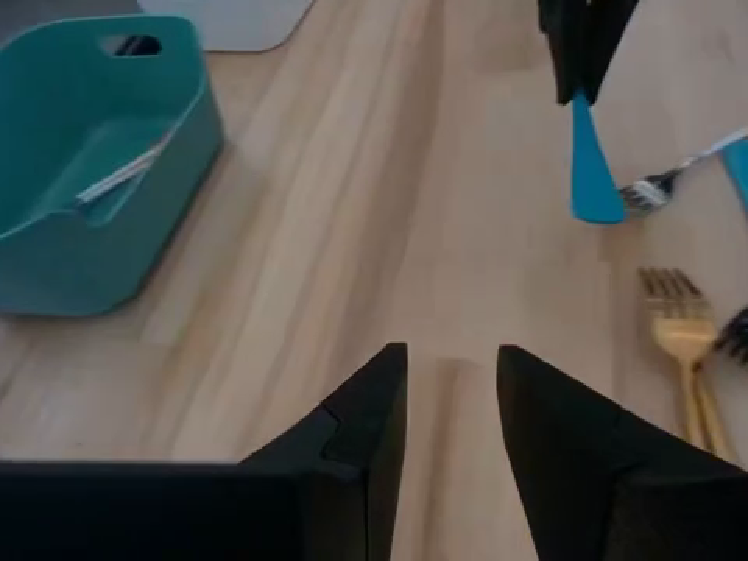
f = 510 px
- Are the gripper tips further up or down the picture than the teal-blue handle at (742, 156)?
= down
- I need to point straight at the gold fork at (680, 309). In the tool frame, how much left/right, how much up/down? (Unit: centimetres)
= right by 11.2, then down by 3.4
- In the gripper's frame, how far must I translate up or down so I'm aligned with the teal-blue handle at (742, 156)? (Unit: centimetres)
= up by 2.6
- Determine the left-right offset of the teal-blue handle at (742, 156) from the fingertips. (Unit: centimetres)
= right by 18.4
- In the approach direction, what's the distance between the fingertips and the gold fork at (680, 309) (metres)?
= 0.118
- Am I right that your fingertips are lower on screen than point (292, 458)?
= no
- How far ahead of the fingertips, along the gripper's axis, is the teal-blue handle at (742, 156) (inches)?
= 8.3
